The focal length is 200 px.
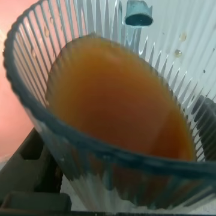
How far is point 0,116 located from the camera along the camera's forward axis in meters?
0.166

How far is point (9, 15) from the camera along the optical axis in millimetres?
169

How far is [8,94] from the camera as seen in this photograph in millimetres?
176

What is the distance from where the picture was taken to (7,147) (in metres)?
0.122
